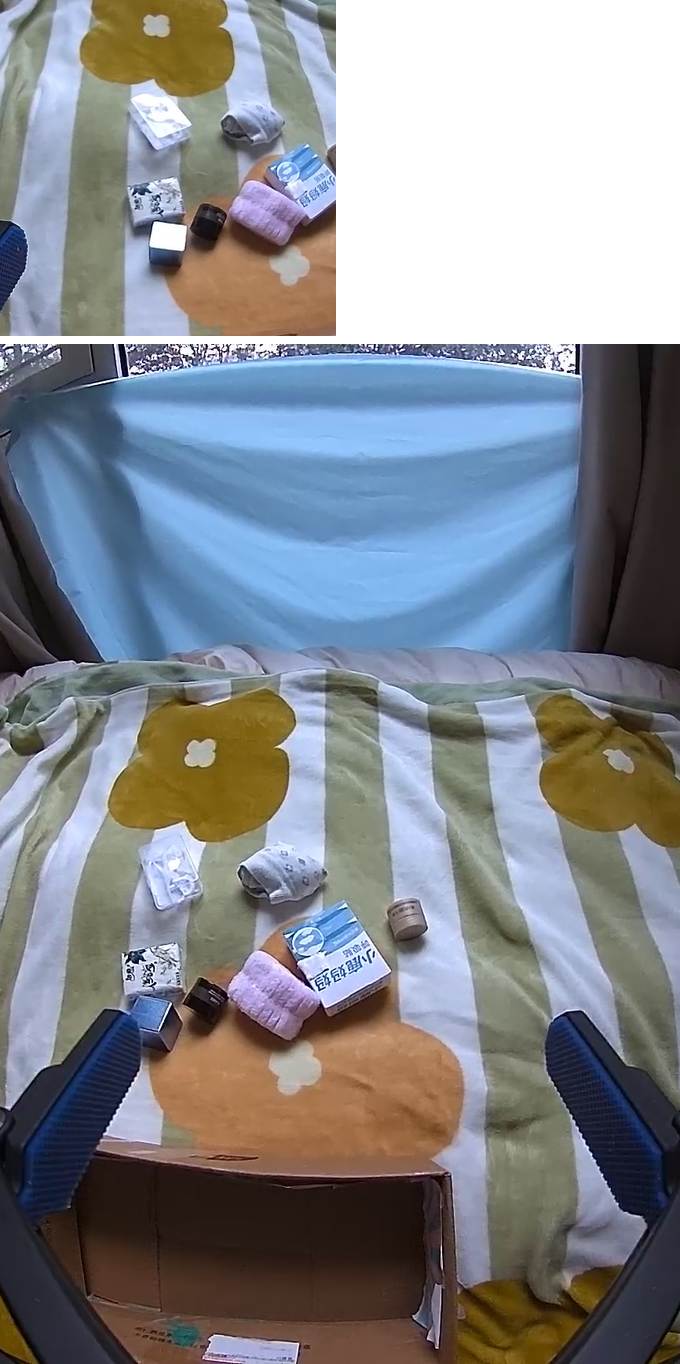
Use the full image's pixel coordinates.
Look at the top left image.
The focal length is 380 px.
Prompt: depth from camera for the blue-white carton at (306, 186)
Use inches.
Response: around 18.0 in

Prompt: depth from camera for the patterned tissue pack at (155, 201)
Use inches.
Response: around 18.3 in

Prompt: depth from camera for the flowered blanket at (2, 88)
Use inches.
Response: around 20.7 in

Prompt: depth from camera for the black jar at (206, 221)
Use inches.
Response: around 17.3 in

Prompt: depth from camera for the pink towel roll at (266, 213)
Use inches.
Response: around 16.9 in

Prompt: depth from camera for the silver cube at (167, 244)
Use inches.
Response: around 16.4 in

